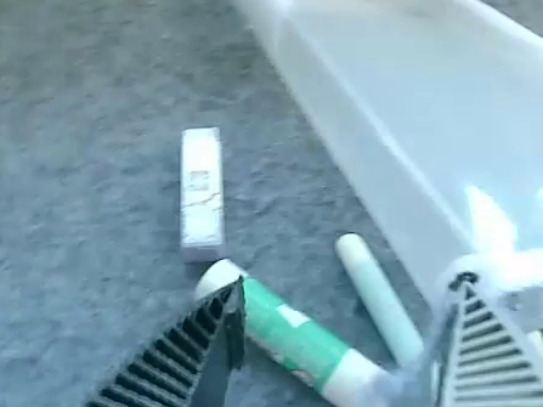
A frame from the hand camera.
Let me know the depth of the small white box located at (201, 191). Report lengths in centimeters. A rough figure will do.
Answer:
24 centimeters.
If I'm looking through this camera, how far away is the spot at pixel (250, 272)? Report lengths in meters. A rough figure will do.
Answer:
0.23 meters.
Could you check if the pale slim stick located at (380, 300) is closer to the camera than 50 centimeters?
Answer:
Yes.
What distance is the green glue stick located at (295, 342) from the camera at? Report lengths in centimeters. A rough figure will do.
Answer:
20 centimeters.
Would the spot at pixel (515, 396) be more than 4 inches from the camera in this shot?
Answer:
No.
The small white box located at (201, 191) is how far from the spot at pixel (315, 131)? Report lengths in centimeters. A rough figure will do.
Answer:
7 centimeters.
